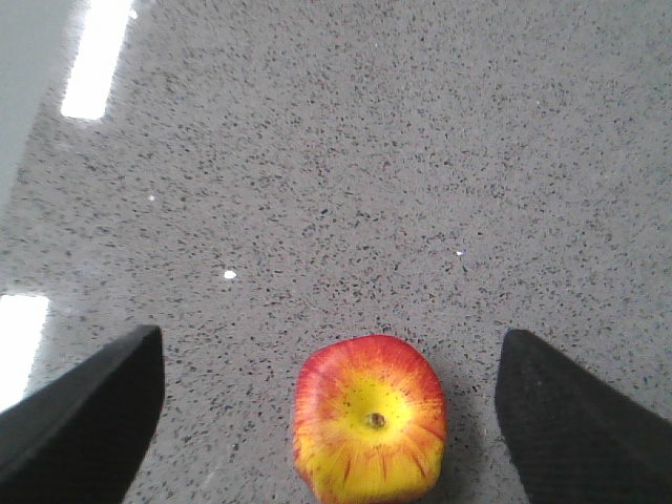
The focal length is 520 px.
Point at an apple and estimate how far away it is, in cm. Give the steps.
Pixel: (370, 404)
Edges: (294, 418), (445, 418)
Size in the image = 445 - 294 = 151 px
Physical size: about 6.3 cm
Distance = focal length * physical size / size in the image = 520 * 6.3 / 151 = 21.7 cm
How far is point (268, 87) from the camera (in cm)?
36.5
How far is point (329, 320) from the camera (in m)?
0.296
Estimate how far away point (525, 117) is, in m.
0.377
